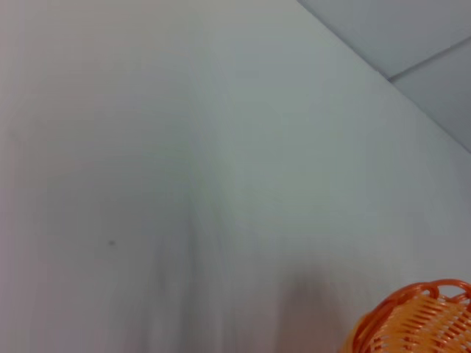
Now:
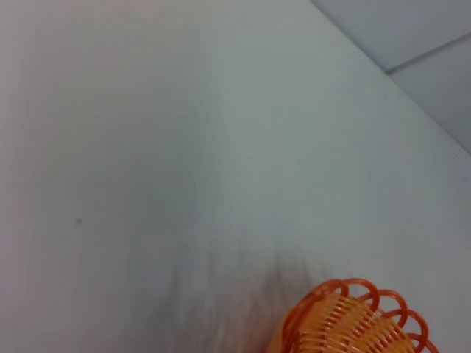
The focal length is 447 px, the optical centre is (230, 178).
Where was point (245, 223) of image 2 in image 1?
[269, 234]
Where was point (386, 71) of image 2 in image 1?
[389, 79]
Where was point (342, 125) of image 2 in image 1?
[351, 132]
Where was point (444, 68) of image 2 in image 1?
[444, 71]
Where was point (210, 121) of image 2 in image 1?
[228, 133]
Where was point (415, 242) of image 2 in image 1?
[430, 245]
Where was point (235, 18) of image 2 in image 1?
[243, 32]
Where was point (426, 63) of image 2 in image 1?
[427, 68]
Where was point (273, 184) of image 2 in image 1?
[292, 194]
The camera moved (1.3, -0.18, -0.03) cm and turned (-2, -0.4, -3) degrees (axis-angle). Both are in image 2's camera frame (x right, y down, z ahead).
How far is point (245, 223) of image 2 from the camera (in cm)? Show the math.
Same point in image 1: (269, 234)
Lens distortion: small
Corrected for the turn = (269, 234) rotated by (2, 0.4, 3) degrees = (269, 220)
Parallax in x = 269 − 245 = 24 px
Pixels from centre = 269 − 230 = 39 px
Depth = (focal length × move right − pixels from centre × move ahead) ÷ parallax = (447 × 1.3 − 39 × (-0.03)) ÷ 24 = (581.1 − (-1.17)) ÷ 24 = 582.27 ÷ 24 = 24.3 cm
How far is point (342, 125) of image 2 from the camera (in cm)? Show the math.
Same point in image 1: (351, 132)
Lens distortion: small
Corrected for the turn = (351, 132) rotated by (2, 0.4, 3) degrees = (358, 123)
Parallax in x = 358 − 342 = 16 px
Pixels from centre = 358 − 230 = 128 px
Depth = (focal length × move right − pixels from centre × move ahead) ÷ parallax = (447 × 1.3 − 128 × (-0.03)) ÷ 16 = (581.1 − (-3.84)) ÷ 16 = 584.94 ÷ 16 = 36.6 cm
